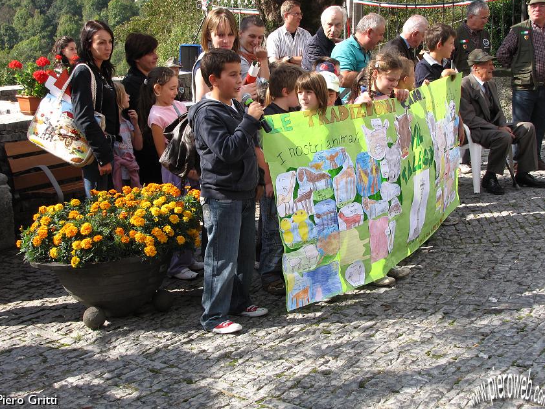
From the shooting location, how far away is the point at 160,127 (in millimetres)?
5619

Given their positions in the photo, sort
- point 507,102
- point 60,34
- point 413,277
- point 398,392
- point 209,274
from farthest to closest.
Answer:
point 60,34, point 507,102, point 413,277, point 209,274, point 398,392

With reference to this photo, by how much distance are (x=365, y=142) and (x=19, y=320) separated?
289cm

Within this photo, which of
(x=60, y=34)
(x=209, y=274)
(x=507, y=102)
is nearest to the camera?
(x=209, y=274)

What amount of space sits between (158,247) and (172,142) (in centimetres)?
79

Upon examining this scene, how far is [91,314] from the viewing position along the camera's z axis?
178 inches

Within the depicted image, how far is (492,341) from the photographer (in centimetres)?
411

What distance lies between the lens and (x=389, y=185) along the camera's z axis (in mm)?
5265

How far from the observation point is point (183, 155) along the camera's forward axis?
4.81 meters

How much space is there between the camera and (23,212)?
22.7ft

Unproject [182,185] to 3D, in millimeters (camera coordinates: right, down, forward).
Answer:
(-727, -157, 5362)

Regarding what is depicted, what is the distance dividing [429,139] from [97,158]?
294 cm

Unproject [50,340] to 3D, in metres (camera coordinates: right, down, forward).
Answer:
(-1.49, 0.91, 4.47)

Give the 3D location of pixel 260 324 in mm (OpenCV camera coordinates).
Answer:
(-85, 830, 4601)

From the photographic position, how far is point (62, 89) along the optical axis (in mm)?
5543

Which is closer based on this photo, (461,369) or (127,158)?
(461,369)

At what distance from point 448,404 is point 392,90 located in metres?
3.09

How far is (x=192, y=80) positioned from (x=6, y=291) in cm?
236

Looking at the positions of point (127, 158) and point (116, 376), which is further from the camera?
point (127, 158)

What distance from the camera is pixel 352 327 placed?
445cm

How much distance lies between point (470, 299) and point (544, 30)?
580 cm

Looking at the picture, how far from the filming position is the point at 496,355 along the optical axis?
392cm

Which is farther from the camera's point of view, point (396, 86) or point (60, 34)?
point (60, 34)
